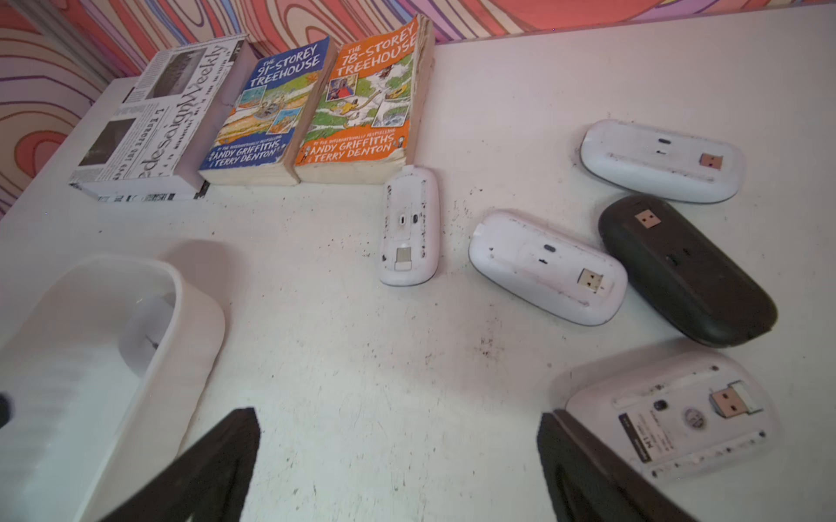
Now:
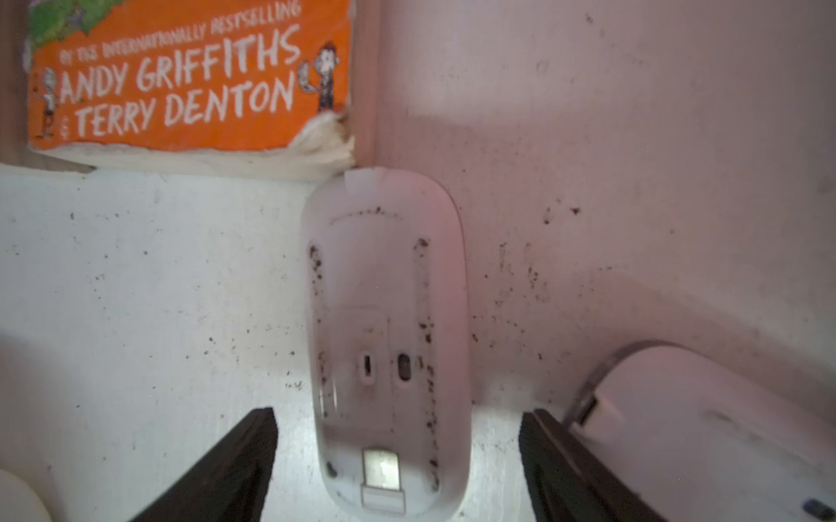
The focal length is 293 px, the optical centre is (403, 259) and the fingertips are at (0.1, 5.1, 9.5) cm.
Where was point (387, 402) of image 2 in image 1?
[408, 230]
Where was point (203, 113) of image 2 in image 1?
[360, 153]
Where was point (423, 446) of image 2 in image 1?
[419, 242]
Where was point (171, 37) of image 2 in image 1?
[353, 138]
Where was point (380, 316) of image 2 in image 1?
[408, 202]
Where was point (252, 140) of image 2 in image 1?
[375, 157]
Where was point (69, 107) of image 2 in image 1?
[313, 155]
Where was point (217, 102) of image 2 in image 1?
[365, 150]
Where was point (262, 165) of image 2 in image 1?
[375, 166]
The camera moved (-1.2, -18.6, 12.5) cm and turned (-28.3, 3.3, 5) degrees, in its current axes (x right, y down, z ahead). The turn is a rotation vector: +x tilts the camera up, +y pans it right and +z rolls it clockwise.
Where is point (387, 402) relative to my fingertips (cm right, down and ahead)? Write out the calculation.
Match in image 1: (408, 230)
Lens distortion: small
Corrected for the turn = (408, 230) rotated by (28.3, -3.3, -5) degrees = (380, 62)
Disparity in y = 62 − 402 = -340 px
Pixels from centre = 62 − 259 = -197 px
Depth = (focal length × move down − pixels from centre × move ahead) ÷ disparity = (293 × (-18.6) − (-197) × 12.5) ÷ (-340) = (-5449.8 − (-2462.5)) ÷ (-340) = -2987.3 ÷ (-340) = 8.8 cm
Right of the camera ≈ -0.5 cm
Down from the camera ≈ 4.0 cm
From the fingertips = (right, down, depth) − fingertips = (-0.5, 4.0, 8.8) − (0.1, 5.1, 9.5) = (-0.6, -1.1, -0.7) cm
Between the fingers? maybe
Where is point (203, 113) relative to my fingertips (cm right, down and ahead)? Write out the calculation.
Match in image 1: (360, 153)
Lens distortion: small, but non-square pixels can throw off triangulation
Depth by eye ≈ 9.0 cm
Right of the camera ≈ -6.1 cm
Down from the camera ≈ -4.2 cm
From the fingertips = (right, down, depth) − fingertips = (-6.1, -4.2, 9.0) − (0.1, 5.1, 9.5) = (-6.2, -9.3, -0.5) cm
Between the fingers? no
